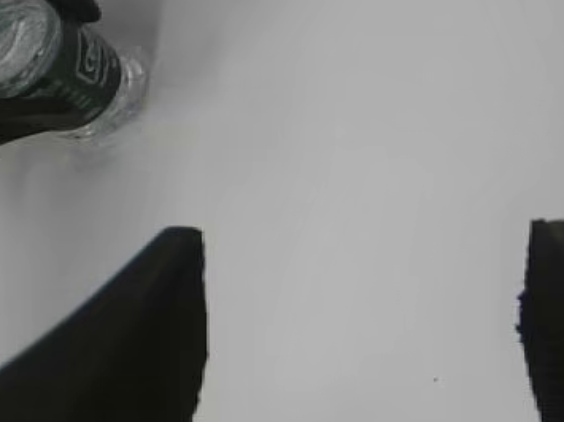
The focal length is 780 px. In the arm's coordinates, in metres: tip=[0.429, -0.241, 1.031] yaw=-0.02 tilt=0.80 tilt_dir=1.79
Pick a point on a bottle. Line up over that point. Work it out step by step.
Bottle: at (13, 53)
Spot straight below the gripper: (490, 360)
Error right in the picture ≈ -0.196 m
Error up in the picture ≈ 0.131 m
Picture right, in the arm's axes = (cos(yaw), sin(yaw)) = (cos(-0.02), sin(-0.02)) = (1.000, -0.020)
Picture up, in the arm's axes = (-sin(yaw), cos(yaw)) = (0.020, 1.000)
Move = error right × picture right + error up × picture up = -0.196 × (1.000, -0.020) + 0.131 × (0.020, 1.000) = (-0.193, 0.135) m
Goal = tip + move = (0.429, -0.241) + (-0.193, 0.135) = (0.236, -0.106) m
Distance to move = √((-0.193)² + 0.135²) = 0.236 m
Lined up before moving (within 0.02 m)? 0.236 ≥ 0.02, so no
